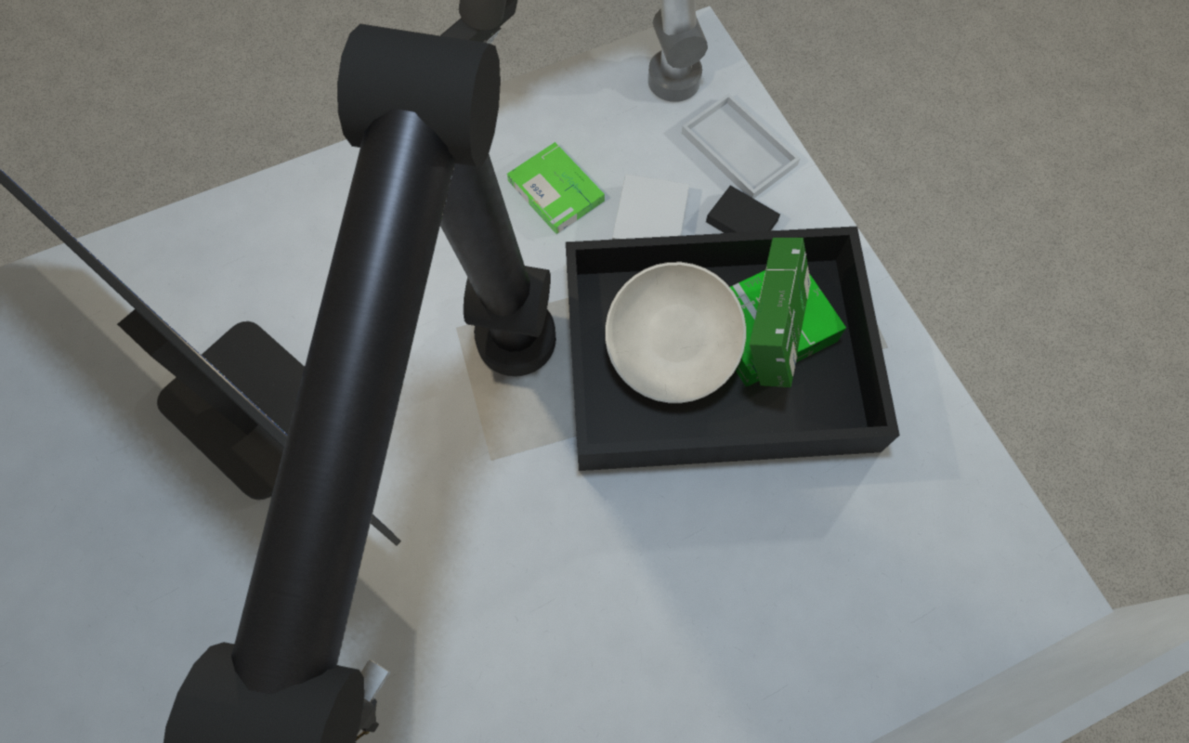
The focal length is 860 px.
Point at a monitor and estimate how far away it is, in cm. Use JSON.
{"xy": [229, 355], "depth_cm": 117.9}
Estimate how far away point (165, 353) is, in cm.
90.3
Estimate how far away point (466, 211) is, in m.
0.732
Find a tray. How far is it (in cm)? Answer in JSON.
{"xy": [740, 146], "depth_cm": 131.6}
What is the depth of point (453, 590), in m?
1.074
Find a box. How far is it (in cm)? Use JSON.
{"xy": [780, 312], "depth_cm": 103.7}
